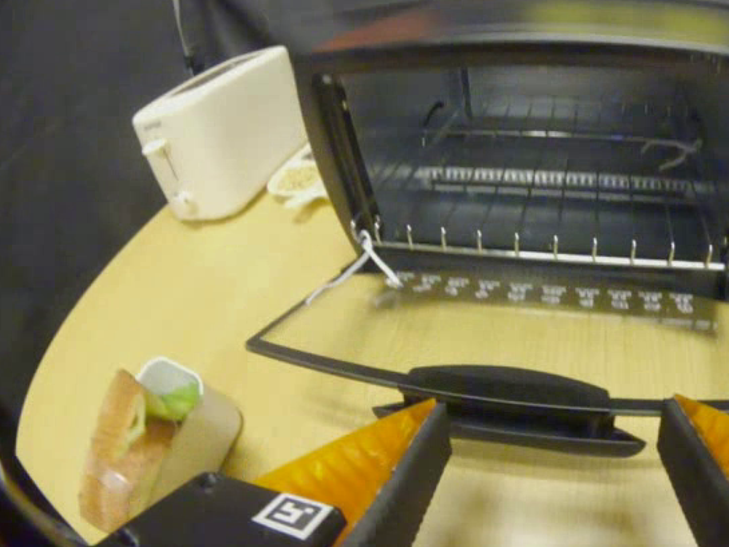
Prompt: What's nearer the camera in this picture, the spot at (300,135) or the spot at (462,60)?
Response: spot at (462,60)

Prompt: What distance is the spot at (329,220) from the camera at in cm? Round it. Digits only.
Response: 45

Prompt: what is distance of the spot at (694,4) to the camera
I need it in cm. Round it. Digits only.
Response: 37

